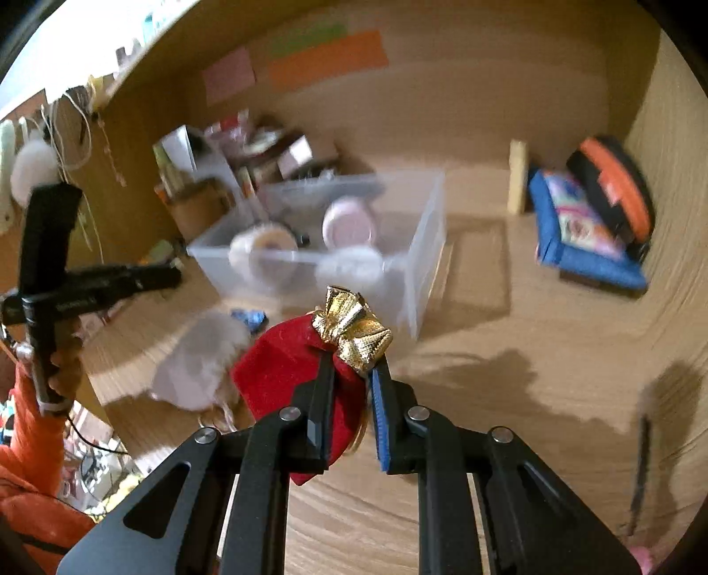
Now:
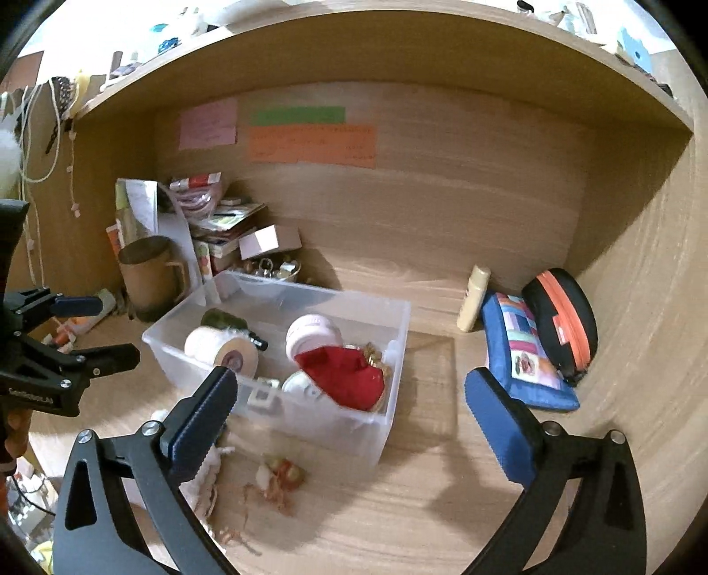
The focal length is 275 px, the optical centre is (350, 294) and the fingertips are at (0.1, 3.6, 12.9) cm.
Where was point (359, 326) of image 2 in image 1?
[405, 218]
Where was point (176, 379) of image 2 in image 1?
[222, 285]
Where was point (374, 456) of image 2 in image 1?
[410, 323]
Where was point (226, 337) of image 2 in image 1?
[262, 229]
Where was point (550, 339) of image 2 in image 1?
[601, 204]
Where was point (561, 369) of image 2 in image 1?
[619, 235]
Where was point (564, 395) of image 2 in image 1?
[628, 269]
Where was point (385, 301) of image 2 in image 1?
[416, 173]
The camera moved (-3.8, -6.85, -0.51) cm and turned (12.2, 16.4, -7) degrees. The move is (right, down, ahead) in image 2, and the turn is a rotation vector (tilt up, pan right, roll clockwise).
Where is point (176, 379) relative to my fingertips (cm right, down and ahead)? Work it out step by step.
Match in image 1: (222, 285)
Lens distortion: too large to triangulate
Depth: about 24.7 cm
Right of the camera: about -19.0 cm
Down from the camera: about 9.4 cm
From the fingertips = (right, down, depth) - fingertips = (-19.0, 9.4, 24.7) - (0.1, 3.6, 12.9) = (-19.1, 5.8, 11.8) cm
Between the fingers? no
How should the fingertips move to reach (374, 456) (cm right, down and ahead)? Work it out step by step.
Match in image 1: (410, 323)
Lens distortion: too large to triangulate
Depth: about 20.6 cm
Right of the camera: about 2.1 cm
Down from the camera: about 14.0 cm
From the fingertips = (right, down, depth) - fingertips = (2.1, 14.0, 20.6) - (0.1, 3.6, 12.9) = (2.0, 10.4, 7.7) cm
Between the fingers? no
